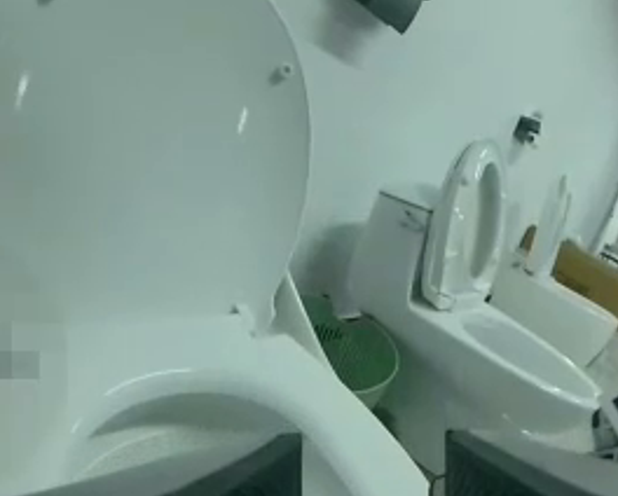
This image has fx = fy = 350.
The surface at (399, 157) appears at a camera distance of 1.062m.
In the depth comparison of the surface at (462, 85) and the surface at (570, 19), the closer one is the surface at (462, 85).
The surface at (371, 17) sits 0.765m from the camera.
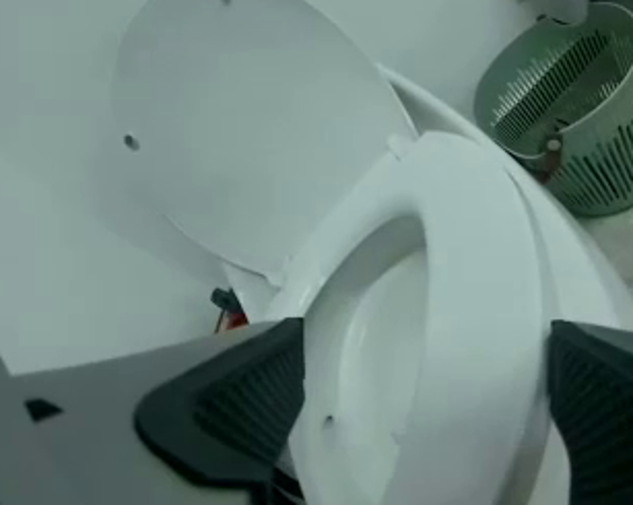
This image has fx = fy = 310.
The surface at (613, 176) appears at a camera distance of 0.344m.
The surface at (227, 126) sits 0.414m from the camera.
